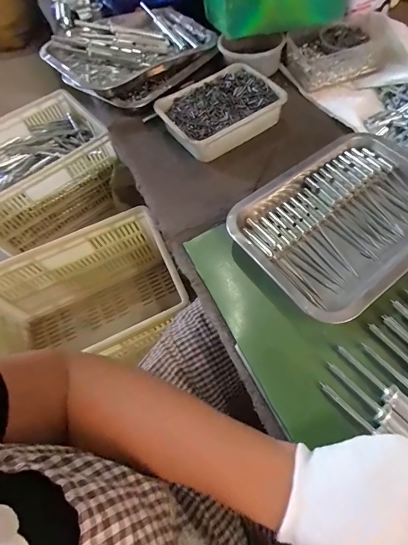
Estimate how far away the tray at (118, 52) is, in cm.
57.9
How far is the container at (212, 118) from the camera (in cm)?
51.0
